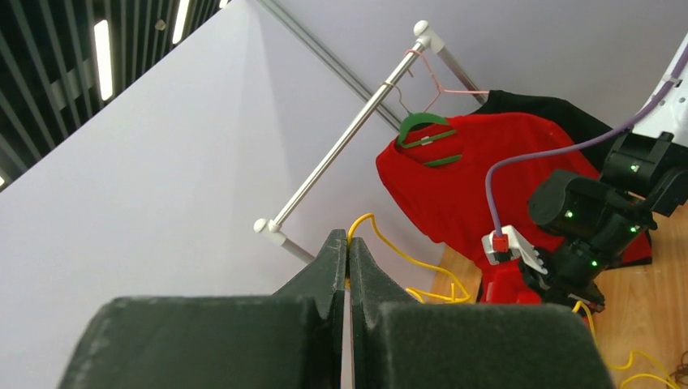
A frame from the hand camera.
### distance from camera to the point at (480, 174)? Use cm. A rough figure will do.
Roughly 71 centimeters from the viewpoint.

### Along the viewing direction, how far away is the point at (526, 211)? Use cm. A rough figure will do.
Maybe 74 centimeters.

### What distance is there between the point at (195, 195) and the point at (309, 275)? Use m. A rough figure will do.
About 0.75 meters.

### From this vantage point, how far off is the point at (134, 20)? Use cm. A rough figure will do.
Roughly 292 centimeters from the viewpoint.

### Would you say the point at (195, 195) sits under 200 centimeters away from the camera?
Yep.

